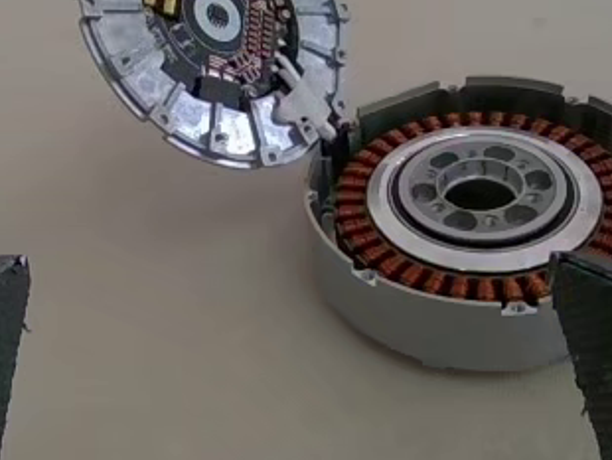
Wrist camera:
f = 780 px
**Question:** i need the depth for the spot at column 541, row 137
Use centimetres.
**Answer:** It's about 22.7 cm away.

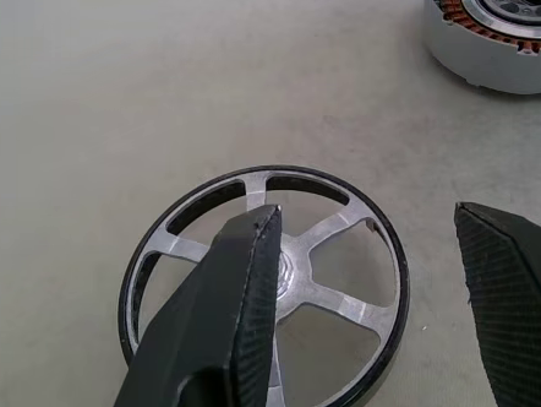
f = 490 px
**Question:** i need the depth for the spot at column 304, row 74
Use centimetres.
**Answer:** It's about 22.6 cm away.

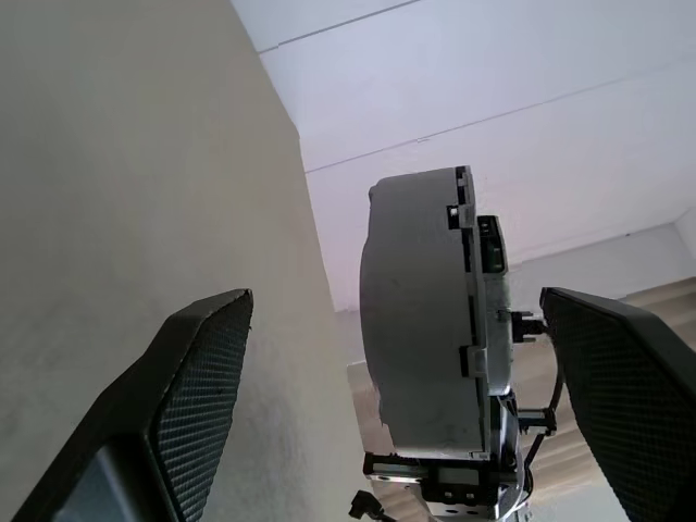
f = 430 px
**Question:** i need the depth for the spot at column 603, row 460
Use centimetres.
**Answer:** It's about 8.1 cm away.

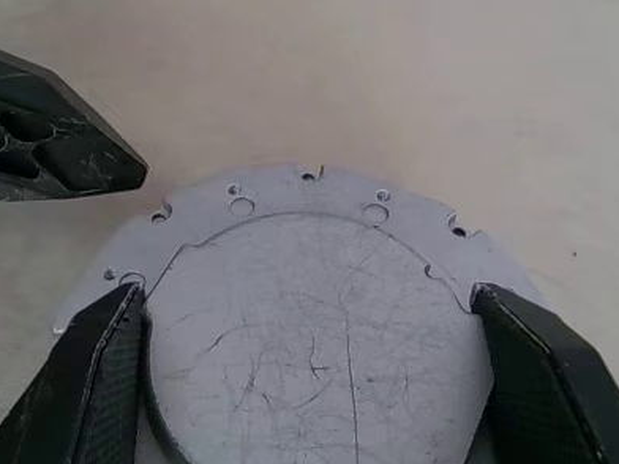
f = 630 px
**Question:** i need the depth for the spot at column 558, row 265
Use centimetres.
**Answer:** It's about 15.8 cm away.

